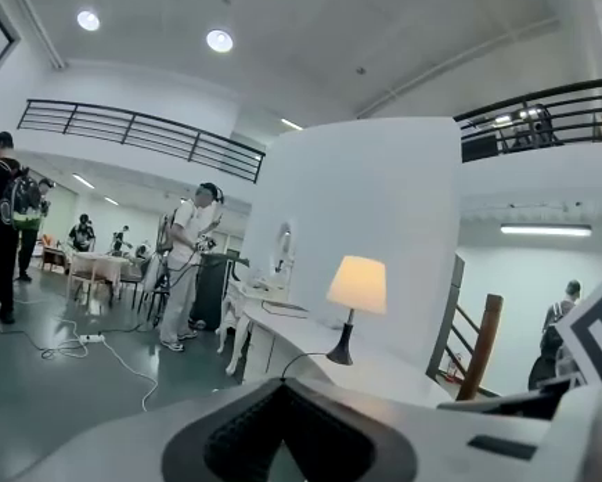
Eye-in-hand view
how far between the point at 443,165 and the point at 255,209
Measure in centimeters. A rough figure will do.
roughly 333 cm
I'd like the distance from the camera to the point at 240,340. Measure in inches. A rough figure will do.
roughly 65 in
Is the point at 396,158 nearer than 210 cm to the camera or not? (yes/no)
yes
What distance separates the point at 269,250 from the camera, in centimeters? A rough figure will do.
roughly 269 cm
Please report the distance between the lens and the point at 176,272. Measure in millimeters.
roughly 1916 mm
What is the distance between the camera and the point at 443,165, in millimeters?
roughly 1009 mm
